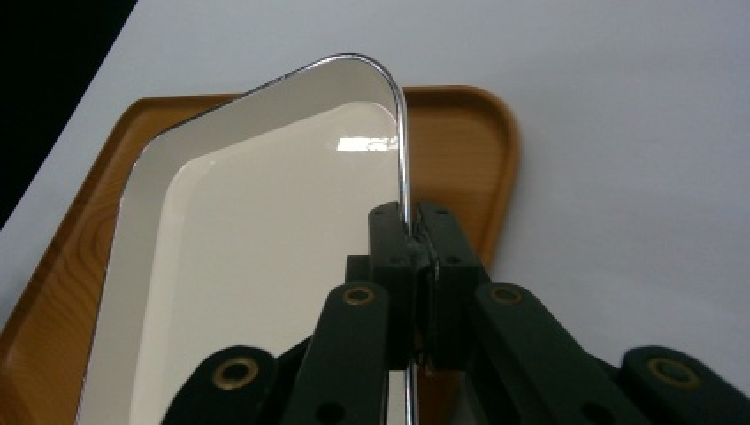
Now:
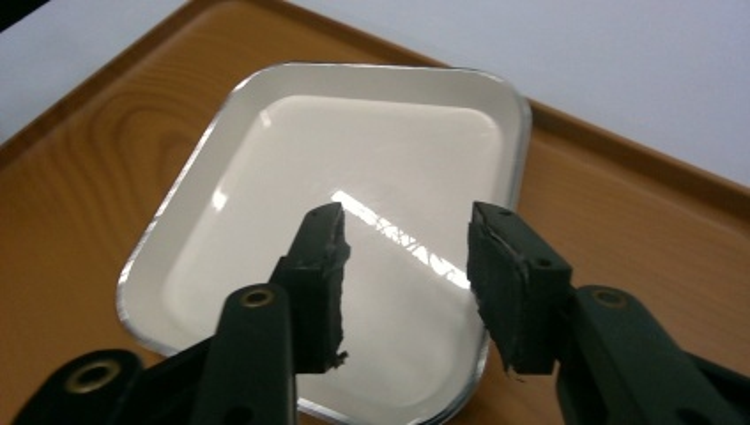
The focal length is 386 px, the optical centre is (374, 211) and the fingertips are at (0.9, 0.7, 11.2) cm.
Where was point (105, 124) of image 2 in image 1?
[86, 243]
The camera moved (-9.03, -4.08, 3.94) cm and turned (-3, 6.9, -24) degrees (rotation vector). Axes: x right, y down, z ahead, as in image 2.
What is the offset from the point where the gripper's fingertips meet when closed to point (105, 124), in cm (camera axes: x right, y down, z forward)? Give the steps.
Match in image 1: (86, 243)
Lens distortion: small
Corrected for the turn = (86, 243) rotated by (3, -6.9, 24) degrees = (23, 82)
Shift in x = 23 − 105 = -82 px
Pixels from centre = 23 − 374 = -351 px
Depth = (focal length × move right − pixels from centre × move ahead) / shift = (386 × (-9.03) − (-351) × 3.94) / (-82) = (-3485.58 − (-1382.94)) / (-82) = -2102.64 / (-82) = 25.6 cm
Right of the camera ≈ -18.0 cm
Down from the camera ≈ -5.9 cm
From the fingertips = (right, down, depth) − fingertips = (-18.0, -5.9, 25.6) − (0.9, 0.7, 11.2) = (-18.9, -6.6, 14.4) cm
Between the fingers? no
